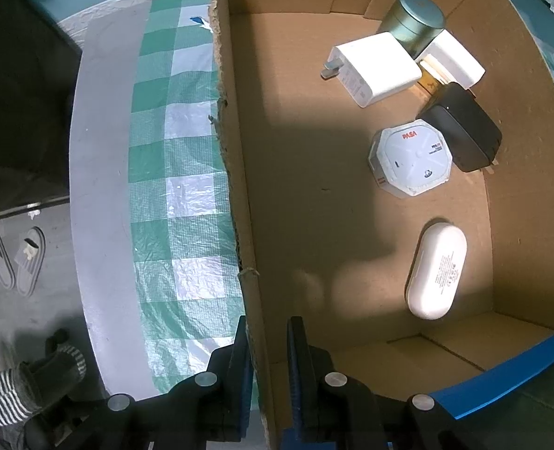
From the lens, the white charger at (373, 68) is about 18.4cm away.
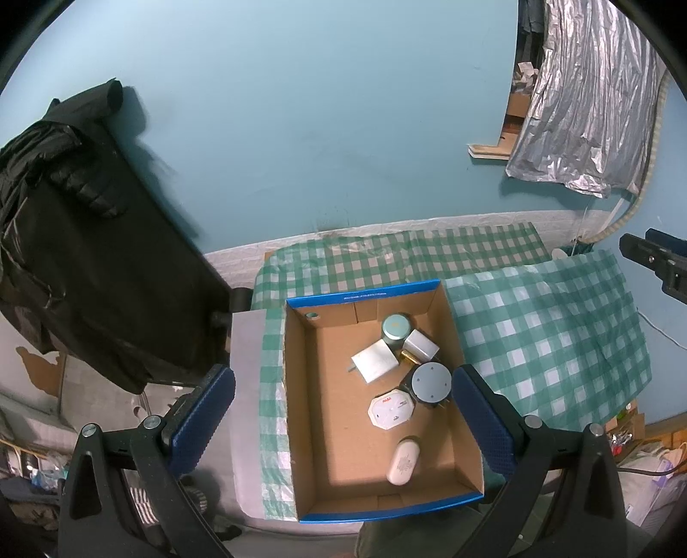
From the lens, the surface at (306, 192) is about 79.1cm away.
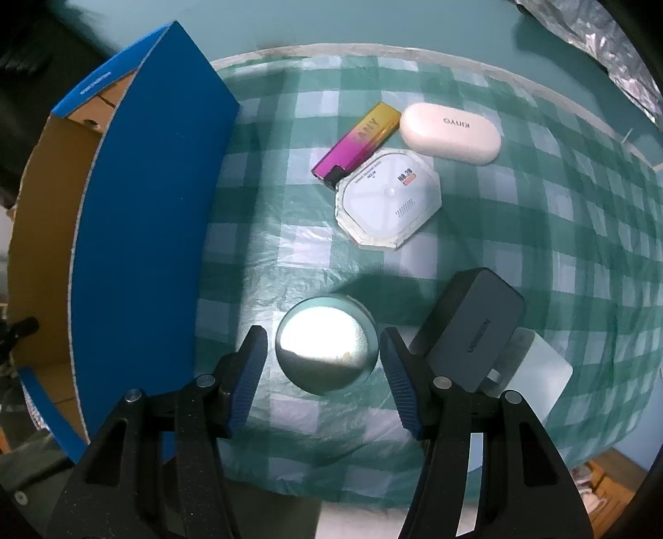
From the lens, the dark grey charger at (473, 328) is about 11.2cm away.
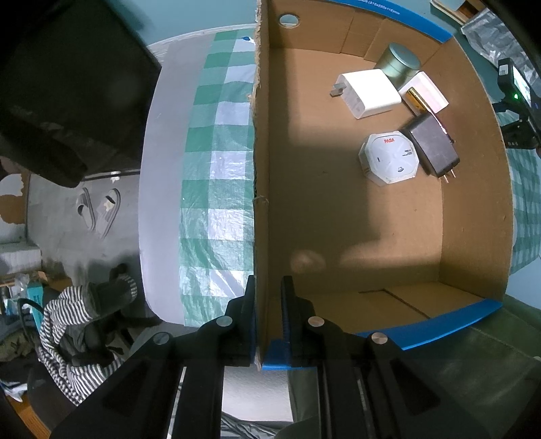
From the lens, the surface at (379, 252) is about 19.5cm away.
